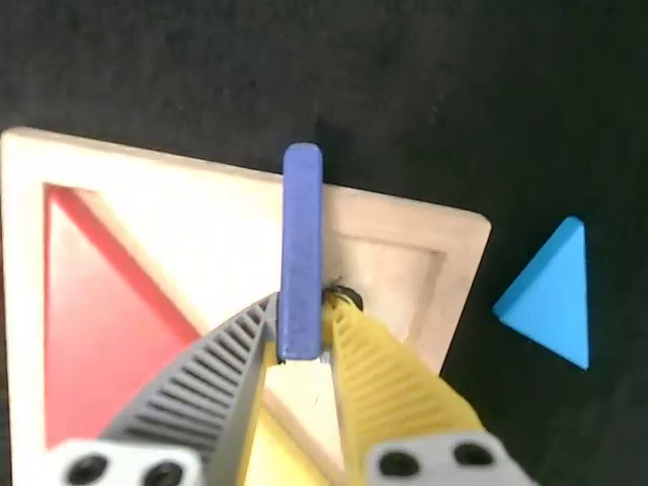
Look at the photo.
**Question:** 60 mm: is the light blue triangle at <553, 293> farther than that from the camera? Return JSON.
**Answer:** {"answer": true}

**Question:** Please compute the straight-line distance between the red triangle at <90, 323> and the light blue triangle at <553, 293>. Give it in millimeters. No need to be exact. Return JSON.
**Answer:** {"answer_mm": 122}

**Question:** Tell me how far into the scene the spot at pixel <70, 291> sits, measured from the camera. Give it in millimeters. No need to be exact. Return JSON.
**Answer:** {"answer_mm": 116}

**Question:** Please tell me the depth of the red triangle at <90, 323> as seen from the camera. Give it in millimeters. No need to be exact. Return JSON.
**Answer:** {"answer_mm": 120}

